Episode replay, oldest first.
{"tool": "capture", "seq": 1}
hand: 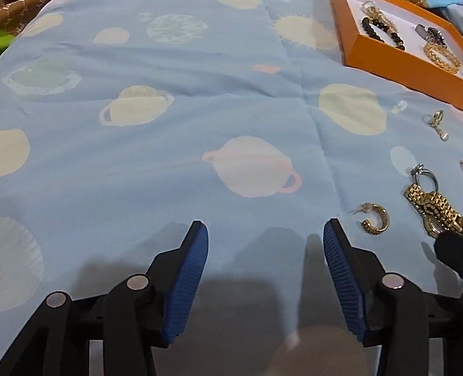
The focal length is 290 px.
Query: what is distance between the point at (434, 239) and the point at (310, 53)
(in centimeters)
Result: 17
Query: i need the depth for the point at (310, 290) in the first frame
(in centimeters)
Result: 12
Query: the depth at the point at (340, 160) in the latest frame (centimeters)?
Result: 16
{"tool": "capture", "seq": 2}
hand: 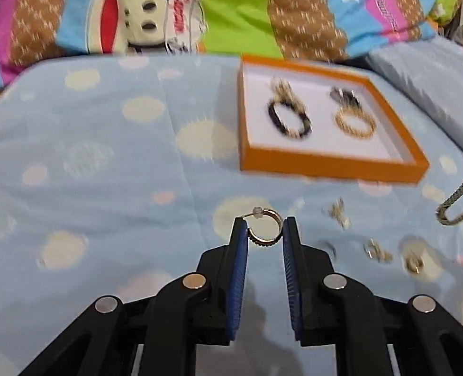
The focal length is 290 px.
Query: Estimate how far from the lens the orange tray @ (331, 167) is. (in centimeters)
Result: 26
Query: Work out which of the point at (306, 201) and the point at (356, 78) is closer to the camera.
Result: point at (306, 201)
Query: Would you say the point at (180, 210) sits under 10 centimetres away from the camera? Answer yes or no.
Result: No
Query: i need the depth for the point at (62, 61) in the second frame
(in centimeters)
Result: 36
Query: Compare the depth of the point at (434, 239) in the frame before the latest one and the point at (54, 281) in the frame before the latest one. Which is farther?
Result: point at (434, 239) in the frame before the latest one
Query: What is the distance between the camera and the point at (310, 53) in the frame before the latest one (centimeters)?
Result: 22
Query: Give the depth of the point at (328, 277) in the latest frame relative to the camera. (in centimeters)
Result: 8
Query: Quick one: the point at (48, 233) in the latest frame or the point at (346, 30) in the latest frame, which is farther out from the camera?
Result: point at (346, 30) in the latest frame
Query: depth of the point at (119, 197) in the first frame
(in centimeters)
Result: 13
